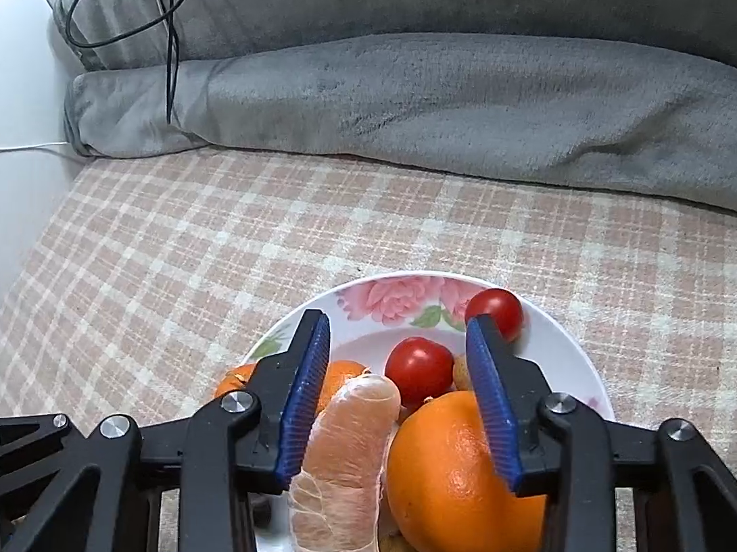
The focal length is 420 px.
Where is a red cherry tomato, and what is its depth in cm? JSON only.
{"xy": [509, 320], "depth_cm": 17.2}
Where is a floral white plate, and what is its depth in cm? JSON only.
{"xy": [396, 302], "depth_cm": 19.8}
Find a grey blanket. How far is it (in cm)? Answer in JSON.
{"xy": [580, 113], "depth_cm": 22.1}
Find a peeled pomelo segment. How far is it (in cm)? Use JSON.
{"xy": [336, 488], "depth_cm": 13.5}
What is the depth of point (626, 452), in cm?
6.3
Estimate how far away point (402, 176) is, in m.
0.283
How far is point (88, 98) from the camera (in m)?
0.387
